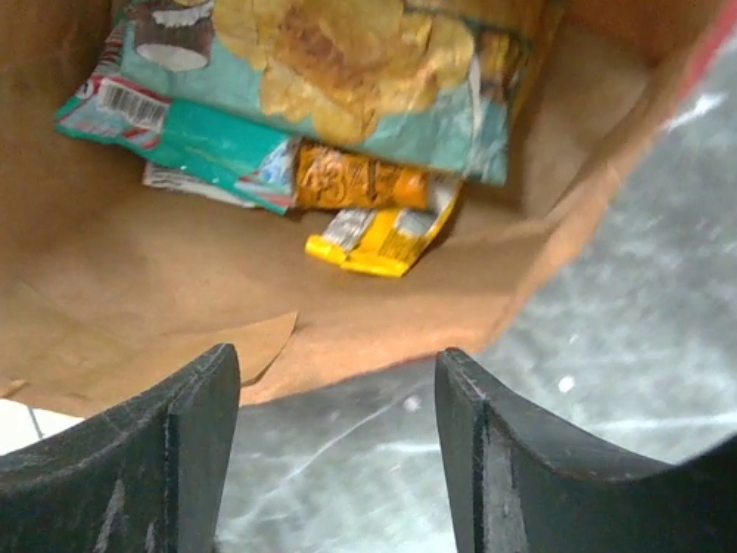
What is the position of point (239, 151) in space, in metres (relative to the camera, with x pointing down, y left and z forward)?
(-0.070, 0.072, 0.322)

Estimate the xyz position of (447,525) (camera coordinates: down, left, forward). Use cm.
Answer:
(14.1, -4.5, 32.5)

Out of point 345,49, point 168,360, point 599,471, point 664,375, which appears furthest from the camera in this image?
point 664,375

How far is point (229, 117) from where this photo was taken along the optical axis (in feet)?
1.034

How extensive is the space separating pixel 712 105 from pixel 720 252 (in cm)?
10.9

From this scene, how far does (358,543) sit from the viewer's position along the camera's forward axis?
32.0 cm

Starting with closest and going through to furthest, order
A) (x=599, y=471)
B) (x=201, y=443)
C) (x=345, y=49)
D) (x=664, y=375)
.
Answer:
(x=599, y=471), (x=201, y=443), (x=345, y=49), (x=664, y=375)

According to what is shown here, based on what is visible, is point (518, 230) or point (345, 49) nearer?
point (345, 49)

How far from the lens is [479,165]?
320 millimetres

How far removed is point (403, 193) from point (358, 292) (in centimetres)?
7.2

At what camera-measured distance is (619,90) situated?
341 millimetres

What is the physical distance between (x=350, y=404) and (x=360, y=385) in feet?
0.042

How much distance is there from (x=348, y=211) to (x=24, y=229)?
6.66 inches

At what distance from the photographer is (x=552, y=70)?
36.7 cm

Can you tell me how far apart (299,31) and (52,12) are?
129mm

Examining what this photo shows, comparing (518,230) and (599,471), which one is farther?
(518,230)

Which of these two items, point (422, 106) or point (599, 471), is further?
point (422, 106)

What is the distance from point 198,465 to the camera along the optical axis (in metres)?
0.111

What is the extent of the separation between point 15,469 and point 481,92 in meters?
0.286

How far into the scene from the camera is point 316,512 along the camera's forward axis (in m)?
0.323

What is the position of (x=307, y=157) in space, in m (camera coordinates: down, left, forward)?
(-0.069, 0.035, 0.335)

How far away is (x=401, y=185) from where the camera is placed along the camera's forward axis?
0.333m

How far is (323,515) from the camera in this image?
12.72 inches
